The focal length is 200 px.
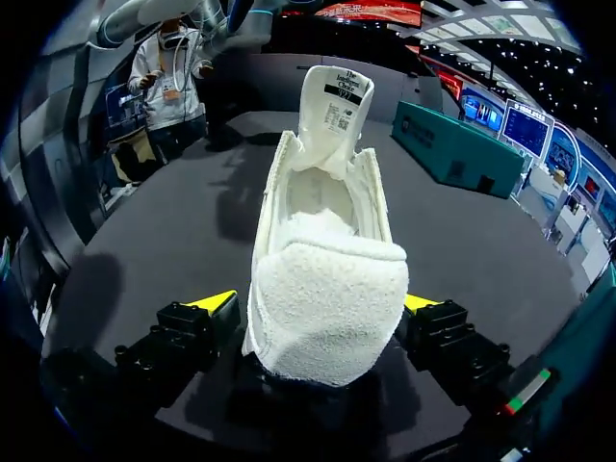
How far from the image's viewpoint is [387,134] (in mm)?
668

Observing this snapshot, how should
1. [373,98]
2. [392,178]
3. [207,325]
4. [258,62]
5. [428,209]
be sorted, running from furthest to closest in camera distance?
[373,98], [258,62], [392,178], [428,209], [207,325]

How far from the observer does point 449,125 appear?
1.052 ft

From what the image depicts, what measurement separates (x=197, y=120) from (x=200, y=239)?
1.13 metres

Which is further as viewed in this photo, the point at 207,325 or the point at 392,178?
the point at 392,178

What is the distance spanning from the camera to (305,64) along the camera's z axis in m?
1.87

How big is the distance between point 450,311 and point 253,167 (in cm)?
36.0

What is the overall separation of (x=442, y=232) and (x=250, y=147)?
42.4cm

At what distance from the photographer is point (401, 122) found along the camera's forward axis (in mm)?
556

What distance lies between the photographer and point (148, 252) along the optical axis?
0.603 feet

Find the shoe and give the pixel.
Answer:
(327, 288)

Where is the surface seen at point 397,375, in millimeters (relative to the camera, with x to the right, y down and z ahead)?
(68, 119, 114)

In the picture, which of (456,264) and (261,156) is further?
(261,156)

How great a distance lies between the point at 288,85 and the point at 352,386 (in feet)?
8.65

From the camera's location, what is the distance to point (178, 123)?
0.91 m

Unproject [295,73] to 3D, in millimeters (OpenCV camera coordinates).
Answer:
(-169, -1762, 1949)

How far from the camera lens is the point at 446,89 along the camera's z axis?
1.83 m

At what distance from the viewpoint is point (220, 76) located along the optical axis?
1.89 m
